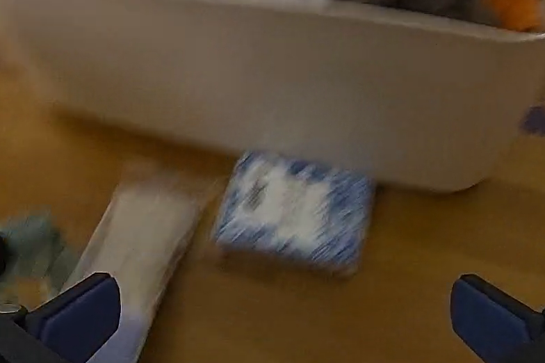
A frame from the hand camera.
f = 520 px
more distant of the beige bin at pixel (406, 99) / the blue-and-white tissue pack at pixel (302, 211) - the blue-and-white tissue pack
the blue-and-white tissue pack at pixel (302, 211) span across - 6.4 centimetres
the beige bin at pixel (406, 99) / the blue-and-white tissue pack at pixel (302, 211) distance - 7.1 centimetres
